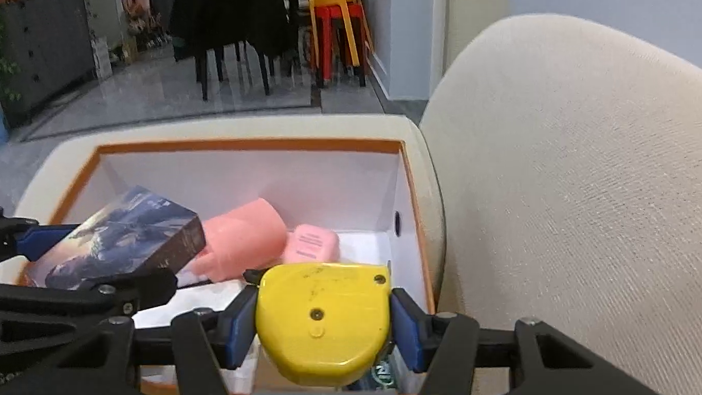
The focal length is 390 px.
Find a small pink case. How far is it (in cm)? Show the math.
Location: (311, 243)
Edges: (285, 244), (339, 242)
Size in pixels = √((339 − 285)² + (244 − 242)²) = 54 px
Actual size ≈ 4.8 cm
Depth = focal length × actual size / size in pixels = 390 × 4.8 / 54 = 34.7 cm
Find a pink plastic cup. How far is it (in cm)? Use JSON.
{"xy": [241, 240], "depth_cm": 33.0}
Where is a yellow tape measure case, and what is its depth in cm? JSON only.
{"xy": [324, 315], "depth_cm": 11.7}
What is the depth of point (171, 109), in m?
2.106
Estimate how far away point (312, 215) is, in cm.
40.1
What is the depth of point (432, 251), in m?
0.395
